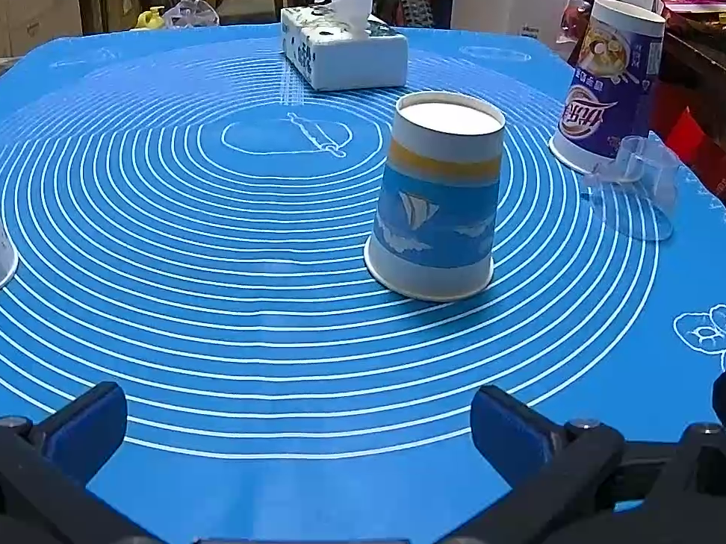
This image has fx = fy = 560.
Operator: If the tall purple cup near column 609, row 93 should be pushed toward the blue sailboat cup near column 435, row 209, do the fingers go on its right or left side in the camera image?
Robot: right
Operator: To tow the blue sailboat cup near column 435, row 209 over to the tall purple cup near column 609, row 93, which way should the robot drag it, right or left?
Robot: right
